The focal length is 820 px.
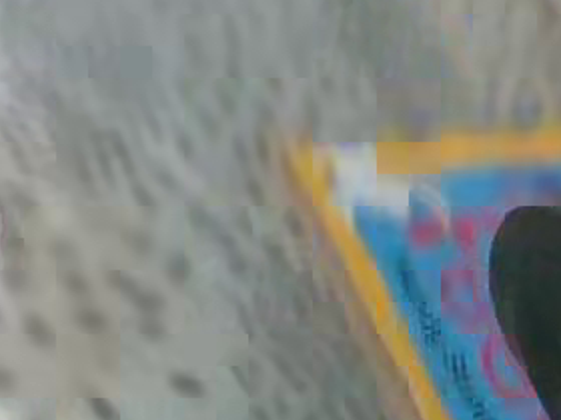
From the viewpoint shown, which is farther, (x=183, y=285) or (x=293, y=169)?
(x=293, y=169)

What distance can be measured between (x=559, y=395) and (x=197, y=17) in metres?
0.250

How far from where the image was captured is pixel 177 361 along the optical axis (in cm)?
22.9

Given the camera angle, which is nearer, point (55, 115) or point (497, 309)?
point (497, 309)

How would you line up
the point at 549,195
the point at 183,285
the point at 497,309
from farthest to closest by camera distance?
1. the point at 549,195
2. the point at 183,285
3. the point at 497,309

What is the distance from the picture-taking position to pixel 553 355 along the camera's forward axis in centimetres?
9.6

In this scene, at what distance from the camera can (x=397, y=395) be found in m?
0.248

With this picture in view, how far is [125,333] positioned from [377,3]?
0.701 ft

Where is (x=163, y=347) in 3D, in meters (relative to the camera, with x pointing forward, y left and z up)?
(0.230, 0.034, -0.039)

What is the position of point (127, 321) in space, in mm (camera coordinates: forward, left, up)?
(230, 44, -32)

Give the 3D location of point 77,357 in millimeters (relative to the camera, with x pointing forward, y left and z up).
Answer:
(219, 56, -40)

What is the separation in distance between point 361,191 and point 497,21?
16.4cm

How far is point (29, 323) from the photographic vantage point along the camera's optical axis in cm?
21.9

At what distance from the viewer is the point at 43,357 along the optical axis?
0.706 feet

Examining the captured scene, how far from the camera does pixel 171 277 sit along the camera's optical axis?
0.801 feet

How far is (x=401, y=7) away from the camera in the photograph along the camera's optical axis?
37.9 centimetres

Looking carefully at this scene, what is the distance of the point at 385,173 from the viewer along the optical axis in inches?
11.69

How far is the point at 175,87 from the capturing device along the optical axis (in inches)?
11.41

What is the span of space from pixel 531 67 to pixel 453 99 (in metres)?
0.062

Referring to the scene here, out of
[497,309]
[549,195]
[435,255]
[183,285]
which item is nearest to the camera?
[497,309]

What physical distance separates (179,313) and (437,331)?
83mm

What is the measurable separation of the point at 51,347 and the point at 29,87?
0.095 m

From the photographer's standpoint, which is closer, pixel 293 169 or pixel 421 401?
pixel 421 401
